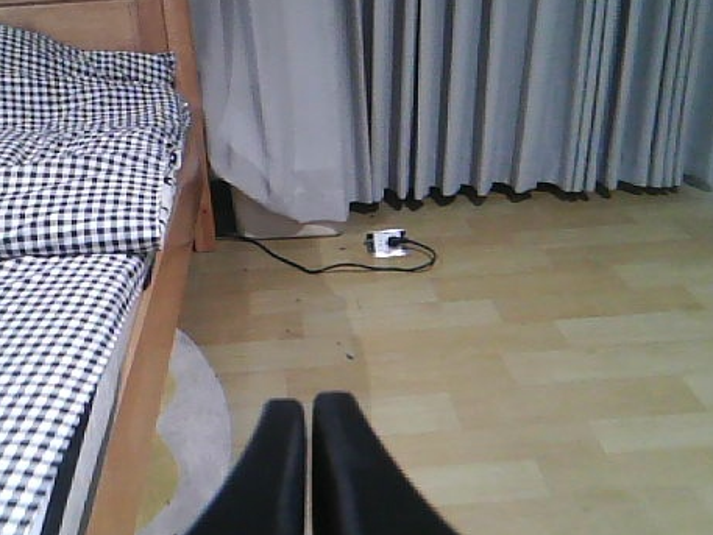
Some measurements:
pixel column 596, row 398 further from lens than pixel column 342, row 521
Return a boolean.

true

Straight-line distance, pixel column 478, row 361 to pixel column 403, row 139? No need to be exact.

3 ft

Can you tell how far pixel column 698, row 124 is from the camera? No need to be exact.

8 ft

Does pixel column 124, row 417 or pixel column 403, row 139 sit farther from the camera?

pixel column 403, row 139

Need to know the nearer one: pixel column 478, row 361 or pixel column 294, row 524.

pixel column 294, row 524

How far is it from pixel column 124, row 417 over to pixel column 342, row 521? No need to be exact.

3 ft

